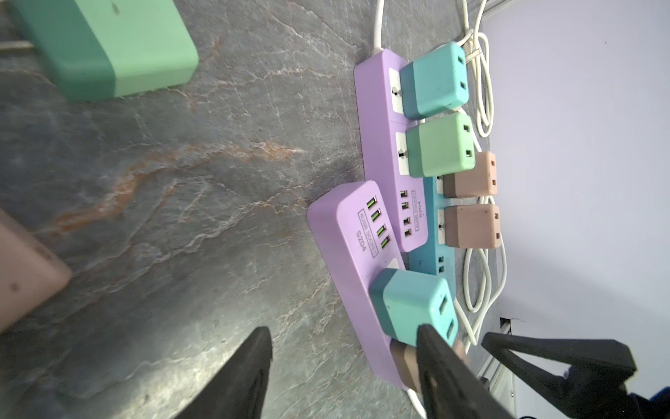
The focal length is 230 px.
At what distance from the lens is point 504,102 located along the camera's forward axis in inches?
22.09

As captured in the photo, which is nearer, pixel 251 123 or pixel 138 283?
pixel 138 283

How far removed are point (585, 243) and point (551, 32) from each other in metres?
0.42

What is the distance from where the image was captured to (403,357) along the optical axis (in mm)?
167

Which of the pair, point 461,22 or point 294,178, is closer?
point 294,178

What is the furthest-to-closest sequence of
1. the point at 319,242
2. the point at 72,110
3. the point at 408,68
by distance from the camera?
the point at 408,68 → the point at 319,242 → the point at 72,110

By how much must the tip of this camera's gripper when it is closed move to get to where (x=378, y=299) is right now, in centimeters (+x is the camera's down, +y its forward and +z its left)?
(0.7, 6.2, -2.6)

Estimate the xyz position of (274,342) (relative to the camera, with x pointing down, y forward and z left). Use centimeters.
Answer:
(7.9, 14.5, 4.0)

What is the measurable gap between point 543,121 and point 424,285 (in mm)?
580

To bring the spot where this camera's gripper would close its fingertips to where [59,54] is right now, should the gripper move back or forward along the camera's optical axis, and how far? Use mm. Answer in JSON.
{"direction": "back", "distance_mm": 21}

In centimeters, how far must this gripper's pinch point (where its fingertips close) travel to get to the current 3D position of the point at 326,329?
8.8

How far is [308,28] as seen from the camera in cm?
17.7

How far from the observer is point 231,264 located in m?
0.13

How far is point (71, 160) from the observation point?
91 millimetres

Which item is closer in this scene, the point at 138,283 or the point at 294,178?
the point at 138,283

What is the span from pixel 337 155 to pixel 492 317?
481 mm

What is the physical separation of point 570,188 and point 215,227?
0.65 m

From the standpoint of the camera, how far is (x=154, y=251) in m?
0.11

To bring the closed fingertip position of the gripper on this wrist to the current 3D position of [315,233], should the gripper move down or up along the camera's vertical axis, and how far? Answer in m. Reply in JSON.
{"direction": "up", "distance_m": 0.032}

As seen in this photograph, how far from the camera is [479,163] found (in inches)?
9.05

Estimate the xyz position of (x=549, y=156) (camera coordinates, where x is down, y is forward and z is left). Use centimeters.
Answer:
(-9.8, 50.8, -45.2)

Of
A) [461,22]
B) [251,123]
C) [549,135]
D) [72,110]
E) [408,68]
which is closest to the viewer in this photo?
[72,110]

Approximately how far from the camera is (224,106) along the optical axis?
132 mm

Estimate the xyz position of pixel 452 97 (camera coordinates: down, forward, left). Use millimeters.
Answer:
(-76, 178, -85)

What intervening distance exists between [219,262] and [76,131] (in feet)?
0.25

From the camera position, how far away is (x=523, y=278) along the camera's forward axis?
1.785 feet

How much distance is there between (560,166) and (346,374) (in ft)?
1.93
